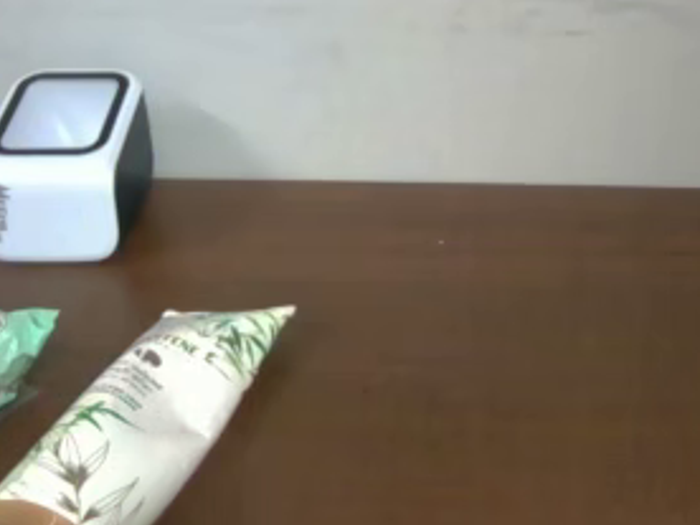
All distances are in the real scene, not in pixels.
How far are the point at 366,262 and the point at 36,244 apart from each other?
0.205 metres

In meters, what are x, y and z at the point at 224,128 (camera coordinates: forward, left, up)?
(0.637, 0.092, 0.101)

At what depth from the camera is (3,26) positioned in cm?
62.0

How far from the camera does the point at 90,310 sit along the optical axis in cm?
48.7

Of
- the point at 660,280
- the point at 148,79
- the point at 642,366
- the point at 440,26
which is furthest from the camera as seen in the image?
the point at 148,79

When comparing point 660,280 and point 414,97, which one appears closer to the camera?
point 660,280

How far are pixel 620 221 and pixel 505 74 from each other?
13.5cm

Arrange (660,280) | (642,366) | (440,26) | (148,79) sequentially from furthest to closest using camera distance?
1. (148,79)
2. (440,26)
3. (660,280)
4. (642,366)

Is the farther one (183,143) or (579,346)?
(183,143)

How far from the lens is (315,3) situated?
58.4 cm

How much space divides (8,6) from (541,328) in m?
0.440

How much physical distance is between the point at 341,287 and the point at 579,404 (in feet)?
0.549

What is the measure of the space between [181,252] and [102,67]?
0.573 feet

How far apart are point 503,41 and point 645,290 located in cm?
21.3

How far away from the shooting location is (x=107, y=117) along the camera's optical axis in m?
0.549

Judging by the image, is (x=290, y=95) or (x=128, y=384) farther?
(x=290, y=95)

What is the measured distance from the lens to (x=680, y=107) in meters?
0.588

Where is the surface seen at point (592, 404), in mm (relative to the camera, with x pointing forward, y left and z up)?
(389, -118, -69)

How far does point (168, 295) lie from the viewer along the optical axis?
0.501m

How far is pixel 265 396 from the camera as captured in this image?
40.8 cm

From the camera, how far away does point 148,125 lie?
23.57 inches

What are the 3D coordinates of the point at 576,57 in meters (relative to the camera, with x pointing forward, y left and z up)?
(0.579, -0.164, 0.147)

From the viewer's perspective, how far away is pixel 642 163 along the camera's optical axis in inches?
24.07
